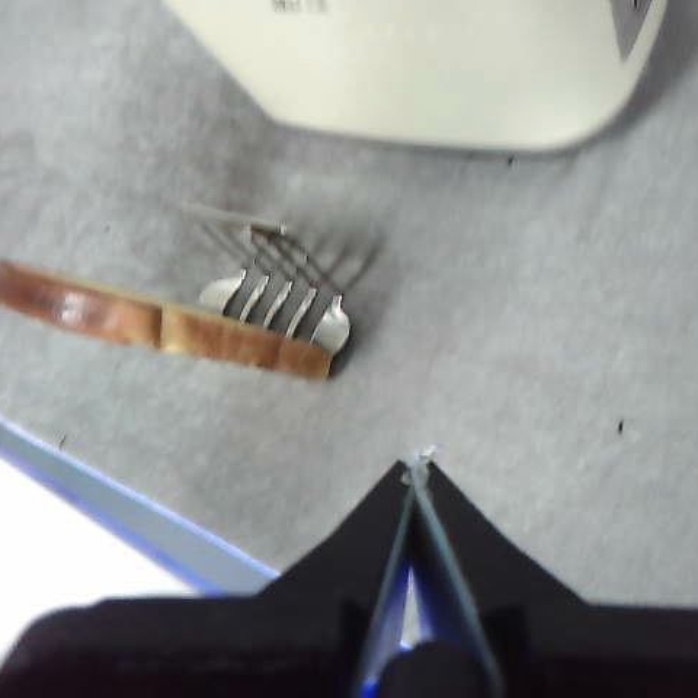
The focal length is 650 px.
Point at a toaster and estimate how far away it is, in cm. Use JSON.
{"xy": [429, 66], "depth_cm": 30.2}
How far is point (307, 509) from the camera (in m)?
0.347
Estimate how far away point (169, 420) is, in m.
0.402
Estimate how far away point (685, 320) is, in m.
0.306
